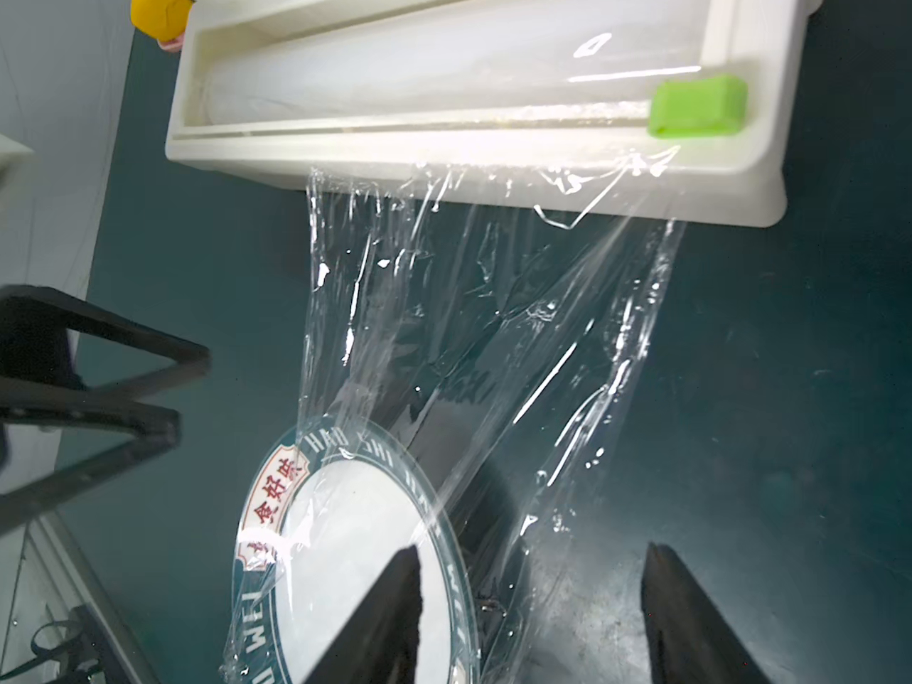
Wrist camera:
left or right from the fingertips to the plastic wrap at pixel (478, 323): left
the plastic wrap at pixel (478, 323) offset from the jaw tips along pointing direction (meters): 0.16
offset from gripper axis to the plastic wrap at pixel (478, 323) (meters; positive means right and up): -0.02, -0.03
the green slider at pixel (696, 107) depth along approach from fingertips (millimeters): 60
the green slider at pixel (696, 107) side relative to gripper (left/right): right
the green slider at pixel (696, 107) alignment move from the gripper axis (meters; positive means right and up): 0.04, 0.08
